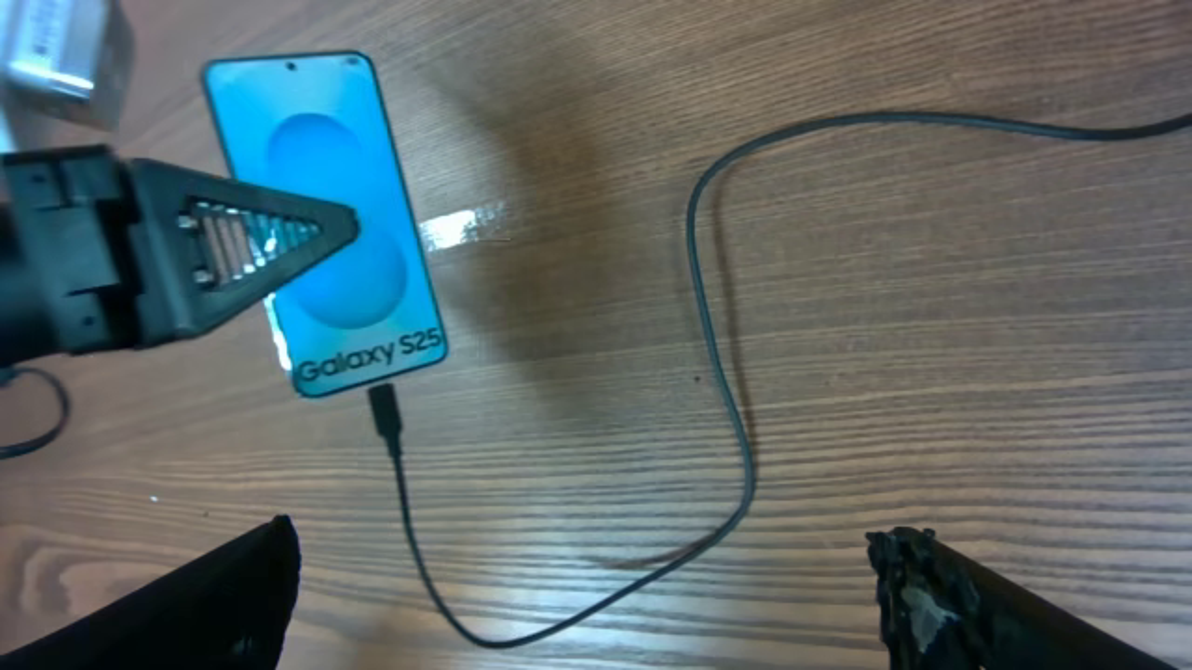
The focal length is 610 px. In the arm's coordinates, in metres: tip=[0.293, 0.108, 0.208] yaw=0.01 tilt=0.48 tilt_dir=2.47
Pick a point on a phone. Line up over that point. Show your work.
Phone: pixel (295, 103)
Spot straight below the gripper: (760, 348)
Gap right in the image ≈ -0.176 m
Gap up in the image ≈ 0.108 m
Image right, in the arm's axes = (cos(yaw), sin(yaw)) = (cos(0.01), sin(0.01)) = (1.000, 0.010)
Image up, in the arm's axes = (-sin(yaw), cos(yaw)) = (-0.010, 1.000)
Move = gap right × image right + gap up × image up = -0.176 × (1.000, 0.010) + 0.108 × (-0.010, 1.000) = (-0.177, 0.106) m
Target = tip + move = (0.293, 0.108) + (-0.177, 0.106) = (0.116, 0.214) m
Distance to move = √((-0.177)² + 0.106²) = 0.206 m
Already lined up (within 0.02 m)? 0.206 ≥ 0.02, so no
